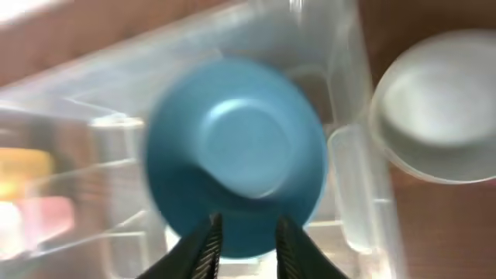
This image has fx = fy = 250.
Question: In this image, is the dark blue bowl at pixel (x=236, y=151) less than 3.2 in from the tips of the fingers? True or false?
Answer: False.

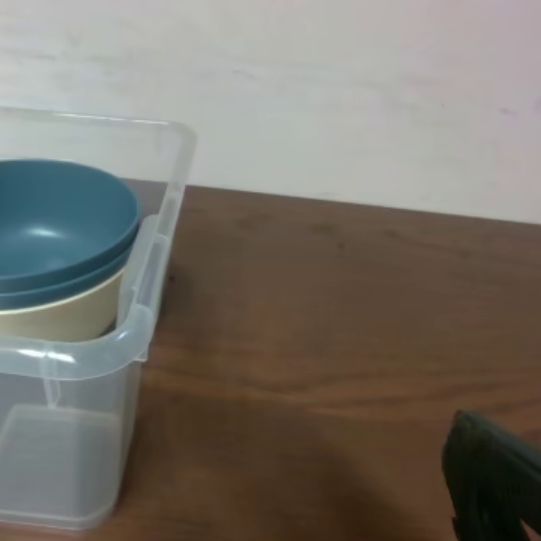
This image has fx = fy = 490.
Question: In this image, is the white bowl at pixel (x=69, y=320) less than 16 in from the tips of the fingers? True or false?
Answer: True.

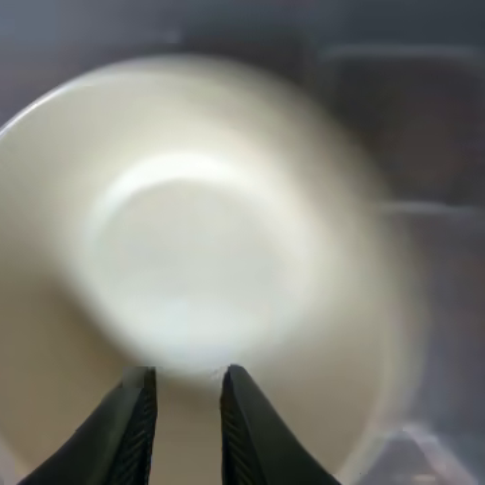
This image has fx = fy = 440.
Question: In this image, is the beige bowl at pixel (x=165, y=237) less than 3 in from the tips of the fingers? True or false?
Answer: False.

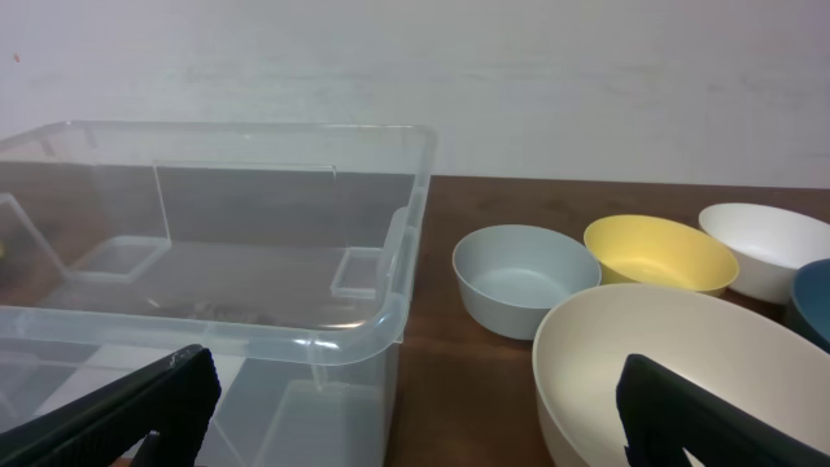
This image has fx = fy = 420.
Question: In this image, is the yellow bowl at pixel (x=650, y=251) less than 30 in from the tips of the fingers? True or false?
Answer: True.

